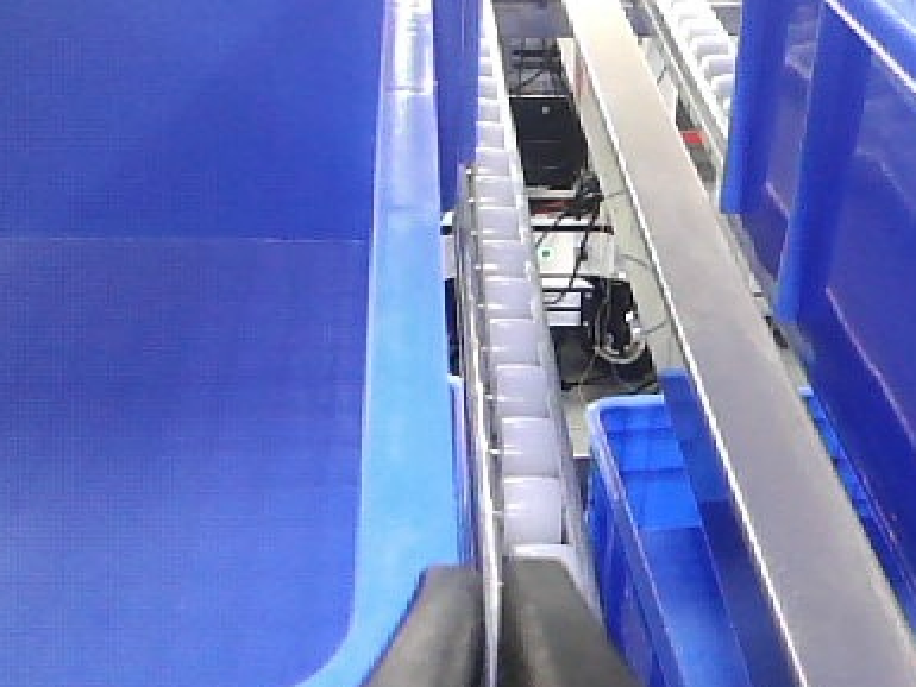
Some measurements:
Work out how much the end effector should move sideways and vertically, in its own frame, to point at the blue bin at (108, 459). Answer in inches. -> To center the blue bin at (108, 459) on the tool axis, the gripper moves 5.4 in left and 5.0 in down.
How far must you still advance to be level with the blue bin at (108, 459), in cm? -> About 28.8 cm.
